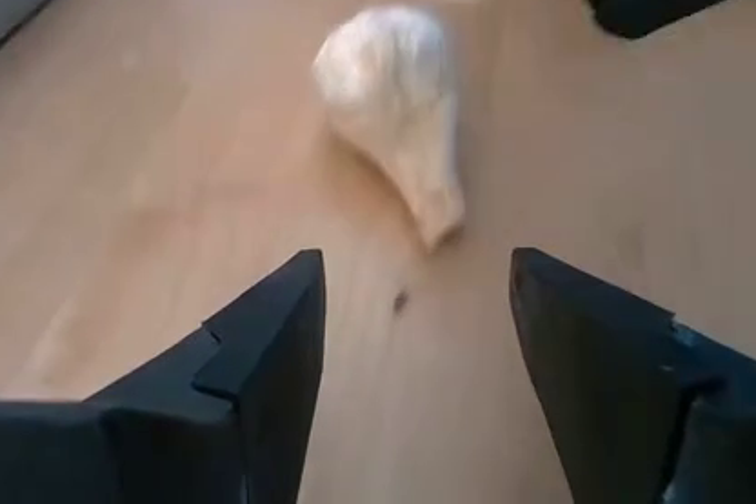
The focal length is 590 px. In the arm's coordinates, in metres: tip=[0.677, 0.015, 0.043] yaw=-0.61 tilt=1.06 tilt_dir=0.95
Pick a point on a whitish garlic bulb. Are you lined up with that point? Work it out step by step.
Whitish garlic bulb: at (386, 77)
Where the gripper would land, going straight down: (401, 364)
Gap right in the image ≈ -0.004 m
Gap up in the image ≈ 0.062 m
Image right, in the arm's axes = (cos(yaw), sin(yaw)) = (cos(-0.61), sin(-0.61)) = (0.820, -0.573)
Image up, in the arm's axes = (-sin(yaw), cos(yaw)) = (0.573, 0.820)
Move = gap right × image right + gap up × image up = -0.004 × (0.820, -0.573) + 0.062 × (0.573, 0.820) = (0.032, 0.053) m
New position = tip + move = (0.677, 0.015) + (0.032, 0.053) = (0.709, 0.068) m
Distance to move = √(0.032² + 0.053²) = 0.062 m
Lined up (within 0.02 m)? 0.062 ≥ 0.02, so no
